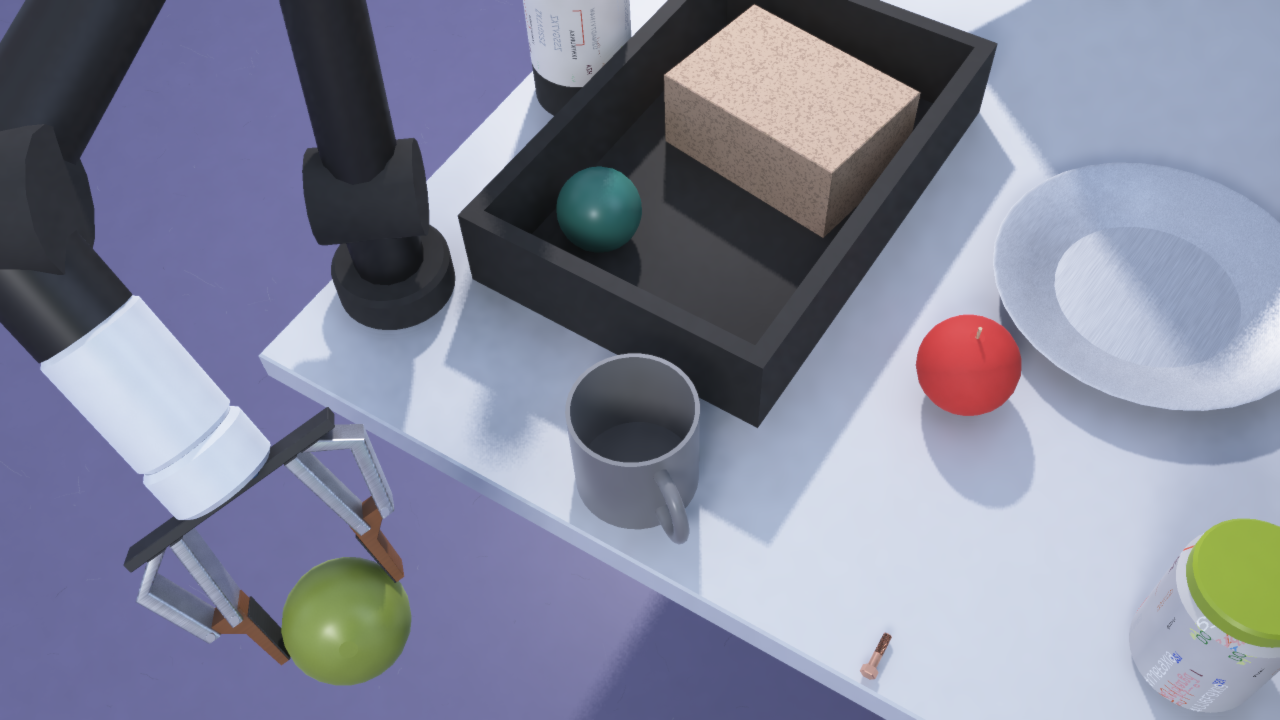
<question>what depth is the box located at <788, 117> at
(in millimeters) Tell me briefly.</question>
<answer>924 mm or so.</answer>
<question>delta depth the ball located at <599, 209> vs the jar located at <1214, 619>, in millimeters? Tell me briefly.</question>
<answer>249 mm, approximately.</answer>
<question>Compute the depth of the plate located at <1146, 284> in camera coordinates. (in millimeters) Tell me briefly.</question>
<answer>About 911 mm from the camera.</answer>
<question>the depth at pixel <890, 29>, in millimeters? Tell me briefly.</question>
<answer>Approximately 1003 mm.</answer>
